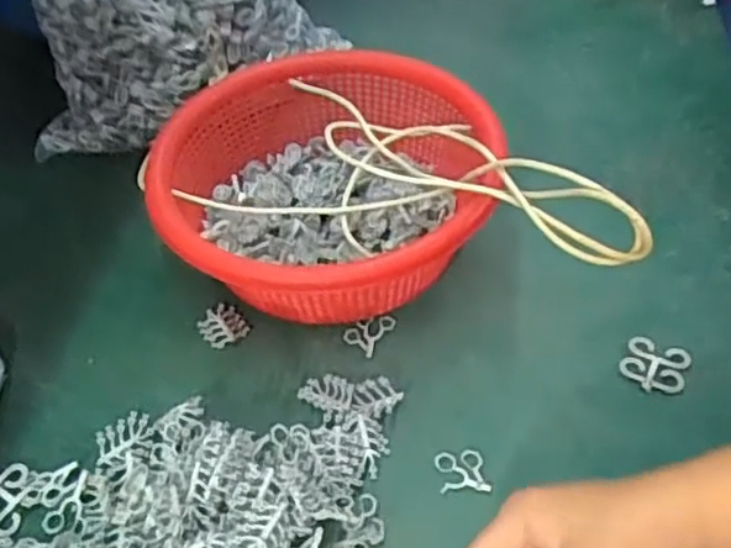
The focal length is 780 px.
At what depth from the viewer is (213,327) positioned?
517 mm

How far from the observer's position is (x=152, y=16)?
58.5cm

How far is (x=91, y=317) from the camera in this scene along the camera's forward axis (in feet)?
1.776

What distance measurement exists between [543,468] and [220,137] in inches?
12.78

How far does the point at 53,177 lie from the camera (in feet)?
2.123

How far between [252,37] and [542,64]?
25.6cm

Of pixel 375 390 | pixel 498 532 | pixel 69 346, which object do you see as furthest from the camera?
pixel 69 346

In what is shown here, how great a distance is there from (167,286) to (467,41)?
1.191 feet

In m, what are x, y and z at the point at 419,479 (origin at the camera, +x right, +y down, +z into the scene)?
(0.030, 0.116, 0.438)

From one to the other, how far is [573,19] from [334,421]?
0.475 meters

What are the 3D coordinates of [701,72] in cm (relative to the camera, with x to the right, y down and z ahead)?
(28.0, -16.8, 64.8)

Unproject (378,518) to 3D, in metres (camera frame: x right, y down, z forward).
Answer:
(0.007, 0.132, 0.420)

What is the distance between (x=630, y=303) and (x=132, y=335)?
13.01 inches

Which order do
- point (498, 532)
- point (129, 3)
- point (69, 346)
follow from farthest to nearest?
point (129, 3), point (69, 346), point (498, 532)

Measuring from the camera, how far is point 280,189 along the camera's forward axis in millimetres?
546

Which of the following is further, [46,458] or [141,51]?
[141,51]

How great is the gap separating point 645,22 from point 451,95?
0.878 ft

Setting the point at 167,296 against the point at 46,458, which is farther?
the point at 167,296

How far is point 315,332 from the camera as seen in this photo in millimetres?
512

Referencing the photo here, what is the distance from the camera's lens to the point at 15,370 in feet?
1.677

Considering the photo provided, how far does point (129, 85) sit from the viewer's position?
2.010ft

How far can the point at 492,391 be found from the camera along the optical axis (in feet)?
1.543

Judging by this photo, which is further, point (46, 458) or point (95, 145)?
point (95, 145)
